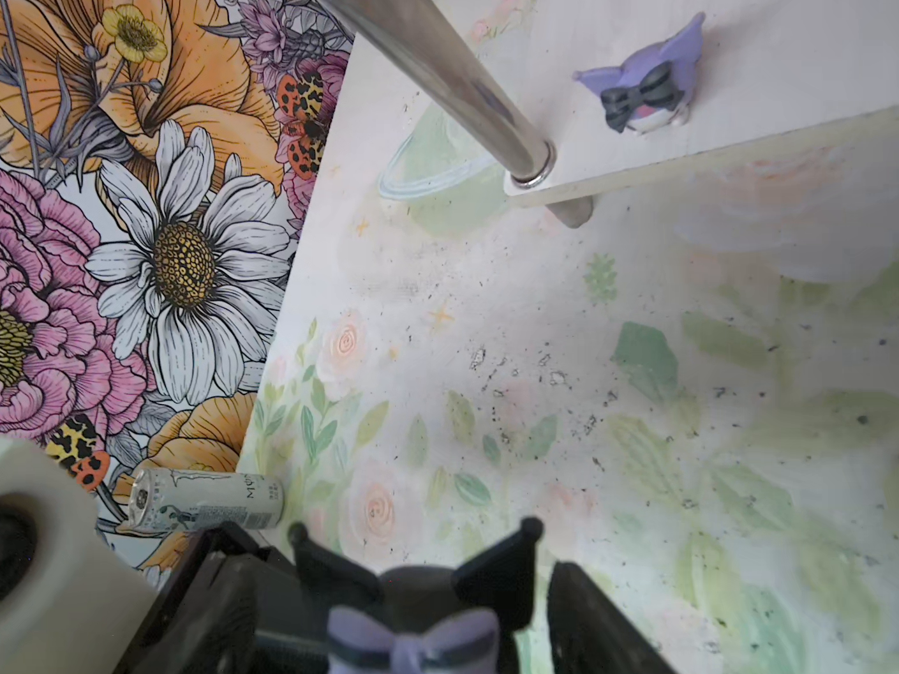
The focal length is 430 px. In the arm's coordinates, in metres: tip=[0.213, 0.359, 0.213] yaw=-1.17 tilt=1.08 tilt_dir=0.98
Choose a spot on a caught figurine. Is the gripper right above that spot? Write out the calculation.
Caught figurine: at (645, 90)
Going straight down, the gripper lands at: (671, 543)
Offset right in the picture ≈ 0.053 m (measured in the arm's xy plane; from this camera angle, the point appears left of the landing spot)
Offset up in the picture ≈ 0.176 m
Picture right, in the arm's axes = (cos(yaw), sin(yaw)) = (cos(-1.17), sin(-1.17)) = (0.390, -0.921)
Picture up, in the arm's axes = (-sin(yaw), cos(yaw)) = (0.921, 0.390)
Move = offset right * picture right + offset up * picture up = 0.053 * (0.390, -0.921) + 0.176 * (0.921, 0.390) = (0.183, 0.020) m
New position = tip + move = (0.213, 0.359) + (0.183, 0.020) = (0.396, 0.379) m
Length of the move = sqrt(0.183^2 + 0.020^2) = 0.184 m
Lined up (within 0.02 m)? 0.184 >= 0.02, so no
